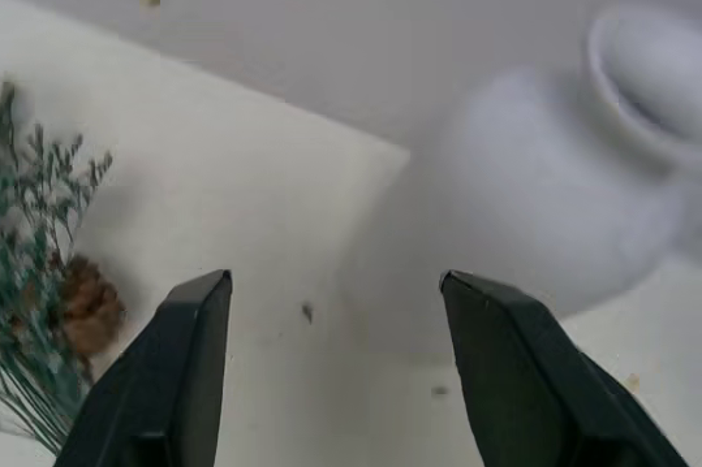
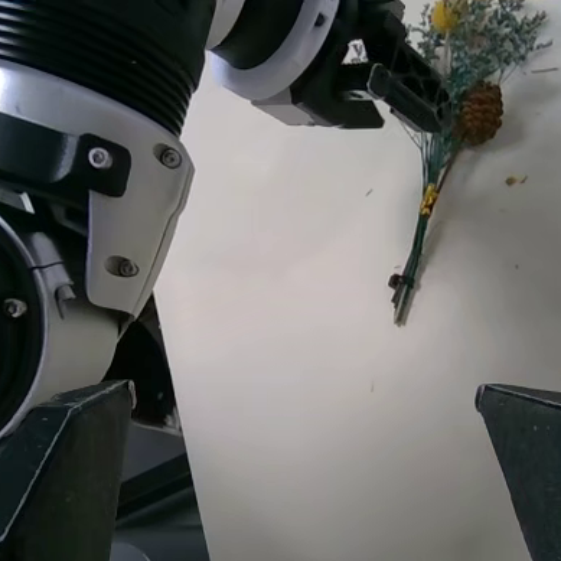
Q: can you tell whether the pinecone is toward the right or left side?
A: Right.
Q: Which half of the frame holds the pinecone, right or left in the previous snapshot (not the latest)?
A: Left.
